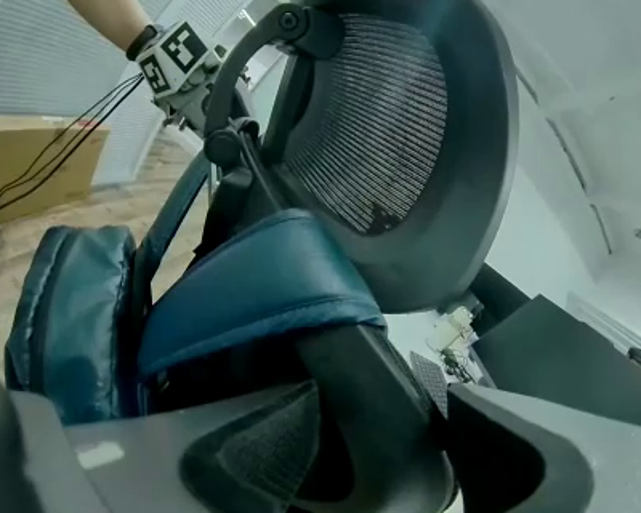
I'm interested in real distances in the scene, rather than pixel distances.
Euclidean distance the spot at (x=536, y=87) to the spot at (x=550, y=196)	1.3 m
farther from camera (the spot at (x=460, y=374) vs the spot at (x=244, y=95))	The spot at (x=460, y=374)
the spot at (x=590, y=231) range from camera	2.1 m
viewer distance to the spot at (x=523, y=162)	2.0 m
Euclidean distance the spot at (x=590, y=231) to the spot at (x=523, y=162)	1.6 m
